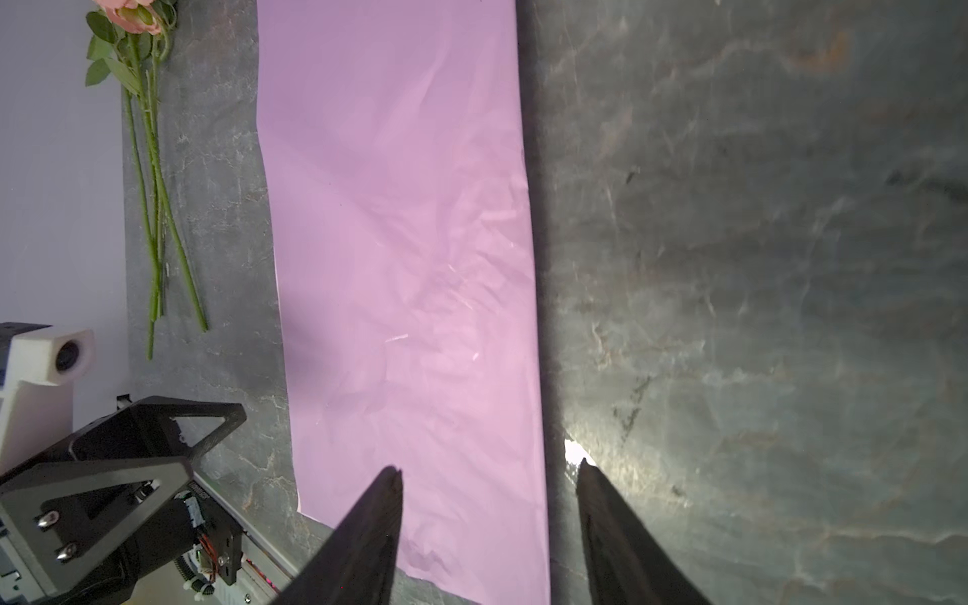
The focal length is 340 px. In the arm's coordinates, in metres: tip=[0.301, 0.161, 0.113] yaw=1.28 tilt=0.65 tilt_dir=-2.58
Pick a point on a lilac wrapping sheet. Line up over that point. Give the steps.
Lilac wrapping sheet: at (404, 262)
Where the gripper would land: (580, 381)
Error right in the image: about -0.121 m
Error up in the image: about 0.061 m
Image right, in the arm's axes = (cos(yaw), sin(yaw)) = (cos(1.28), sin(1.28)) = (0.287, 0.958)
Image up, in the arm's axes = (-sin(yaw), cos(yaw)) = (-0.958, 0.287)
Move = error right * image right + error up * image up = -0.121 * (0.287, 0.958) + 0.061 * (-0.958, 0.287) = (-0.093, -0.098) m
New position = tip + move = (0.301, 0.161) + (-0.093, -0.098) = (0.208, 0.063) m
Distance to move = sqrt((-0.093)^2 + (-0.098)^2) = 0.135 m
Lined up before the move (within 0.02 m)? 0.135 >= 0.02, so no
